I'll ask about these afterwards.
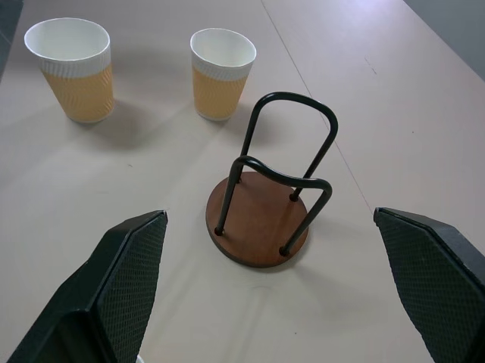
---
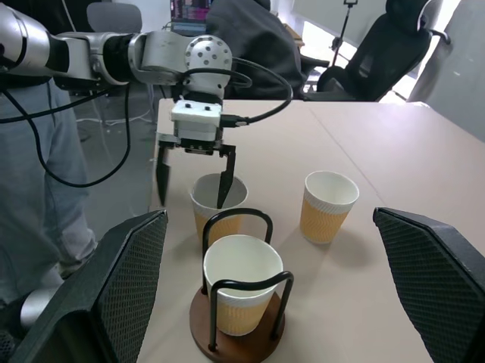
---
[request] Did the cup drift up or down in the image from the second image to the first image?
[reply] up
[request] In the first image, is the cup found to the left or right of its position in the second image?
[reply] left
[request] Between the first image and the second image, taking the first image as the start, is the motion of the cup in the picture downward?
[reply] yes
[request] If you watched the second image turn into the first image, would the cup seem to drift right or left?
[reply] left
